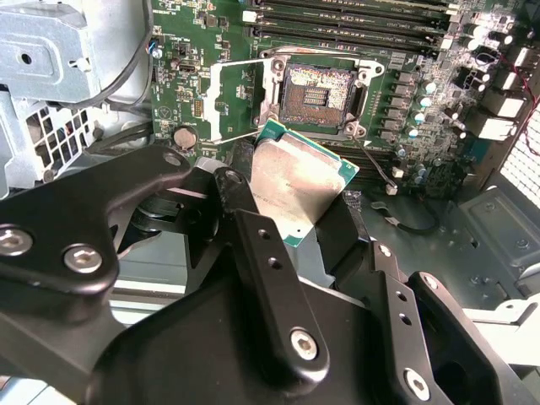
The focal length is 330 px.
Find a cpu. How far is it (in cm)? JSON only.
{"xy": [295, 181], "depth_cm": 14.3}
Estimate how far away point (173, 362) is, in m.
0.058
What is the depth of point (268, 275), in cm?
7.6
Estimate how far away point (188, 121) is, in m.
0.304
